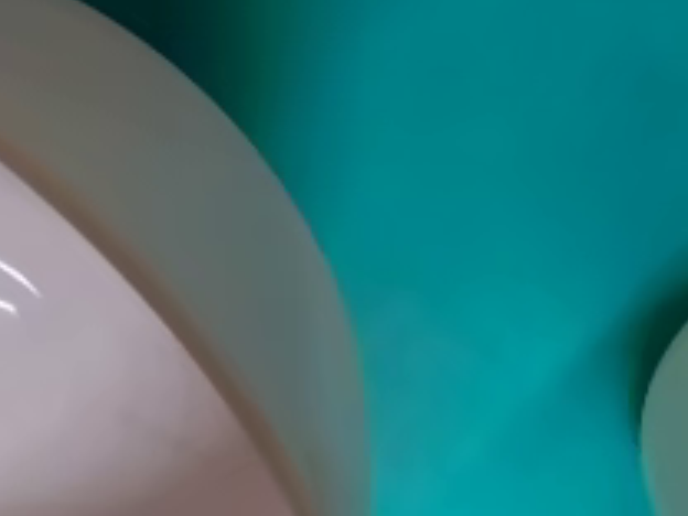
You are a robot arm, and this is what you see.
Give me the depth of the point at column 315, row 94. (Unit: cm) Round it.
I'd estimate 14 cm.
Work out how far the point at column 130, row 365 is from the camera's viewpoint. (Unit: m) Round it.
Around 0.14 m.
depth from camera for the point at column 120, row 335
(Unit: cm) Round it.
Estimated at 14 cm.
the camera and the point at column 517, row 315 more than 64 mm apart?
yes
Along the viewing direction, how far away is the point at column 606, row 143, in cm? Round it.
Depth: 15 cm.
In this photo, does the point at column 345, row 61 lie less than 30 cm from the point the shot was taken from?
yes
